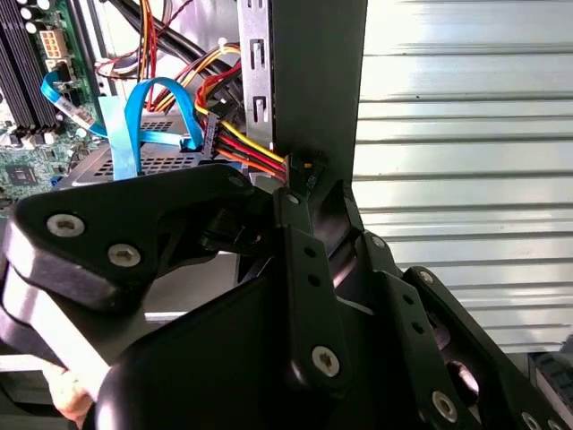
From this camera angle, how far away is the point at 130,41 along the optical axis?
282 mm

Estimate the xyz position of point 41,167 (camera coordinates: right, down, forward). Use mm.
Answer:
(-227, -42, 326)

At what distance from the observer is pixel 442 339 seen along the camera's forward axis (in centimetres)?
10.5

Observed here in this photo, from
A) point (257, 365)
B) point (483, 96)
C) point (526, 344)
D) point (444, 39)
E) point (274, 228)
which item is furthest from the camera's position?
point (526, 344)

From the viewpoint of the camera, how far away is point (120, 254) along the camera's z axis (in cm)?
7.1

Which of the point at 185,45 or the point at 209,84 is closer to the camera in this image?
the point at 209,84

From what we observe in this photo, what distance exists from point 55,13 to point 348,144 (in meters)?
0.253

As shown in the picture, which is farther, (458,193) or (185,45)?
(458,193)

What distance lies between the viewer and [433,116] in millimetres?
335

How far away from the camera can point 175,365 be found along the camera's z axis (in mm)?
60

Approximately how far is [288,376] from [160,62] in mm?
293

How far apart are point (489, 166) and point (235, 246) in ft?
1.123

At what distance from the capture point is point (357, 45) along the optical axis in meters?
0.139

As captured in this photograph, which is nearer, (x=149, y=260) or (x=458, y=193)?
(x=149, y=260)

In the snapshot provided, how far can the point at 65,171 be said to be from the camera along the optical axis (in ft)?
1.077

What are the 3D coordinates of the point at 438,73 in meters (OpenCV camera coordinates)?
(0.136, -0.124, 0.314)

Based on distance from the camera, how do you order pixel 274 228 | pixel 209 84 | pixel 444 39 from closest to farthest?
pixel 274 228 → pixel 209 84 → pixel 444 39

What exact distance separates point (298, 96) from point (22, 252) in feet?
0.375

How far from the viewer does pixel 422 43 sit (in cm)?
29.9

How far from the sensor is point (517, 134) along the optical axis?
0.347 m

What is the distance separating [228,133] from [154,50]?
122 mm

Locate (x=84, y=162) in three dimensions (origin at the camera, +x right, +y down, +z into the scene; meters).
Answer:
(-0.132, -0.033, 0.231)

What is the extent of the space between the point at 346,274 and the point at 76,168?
0.189 meters
